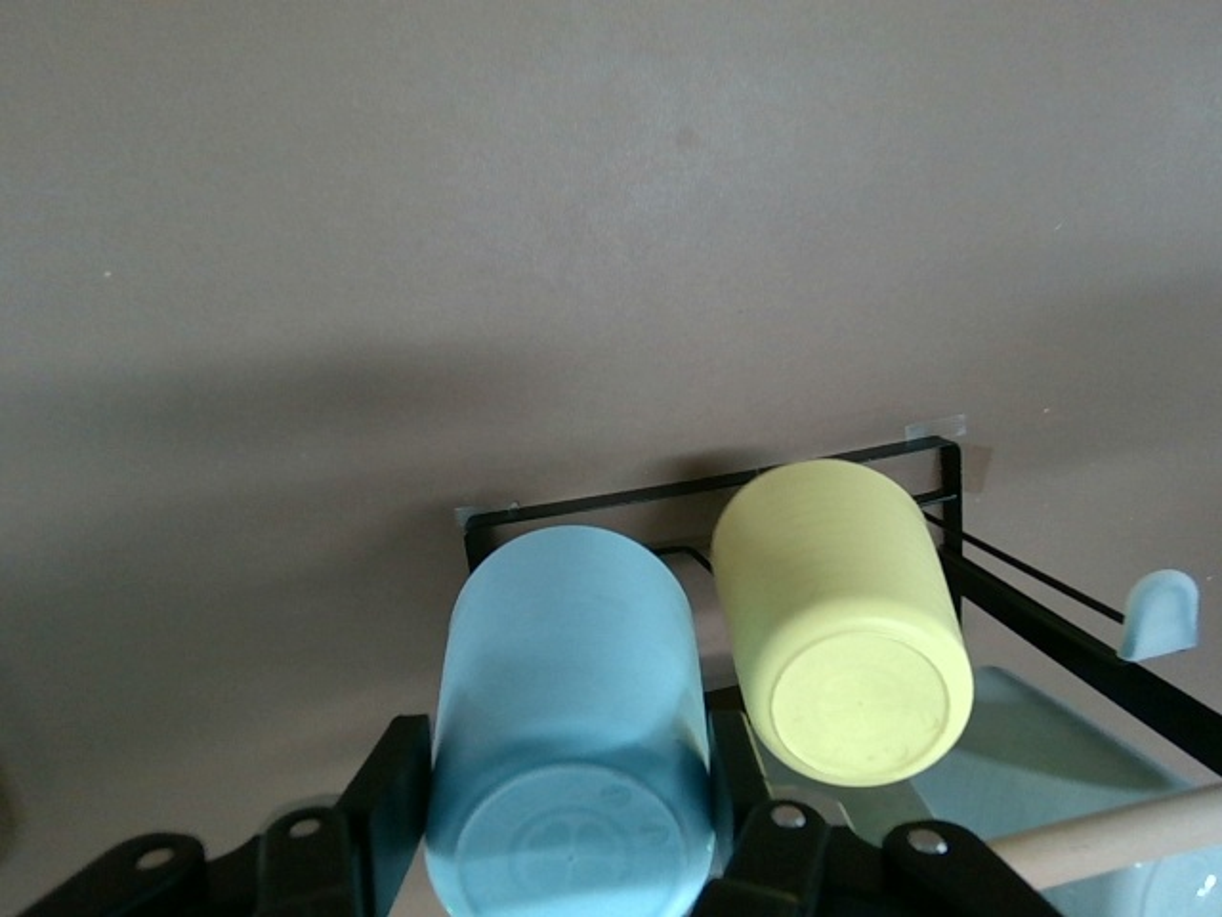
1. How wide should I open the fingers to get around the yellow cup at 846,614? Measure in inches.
The yellow cup at 846,614: about 2.4 inches.
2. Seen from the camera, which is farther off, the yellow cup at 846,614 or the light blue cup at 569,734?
That's the yellow cup.
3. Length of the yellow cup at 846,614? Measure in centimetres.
around 10.2 centimetres
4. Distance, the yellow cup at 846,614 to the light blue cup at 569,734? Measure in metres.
About 0.084 metres apart.
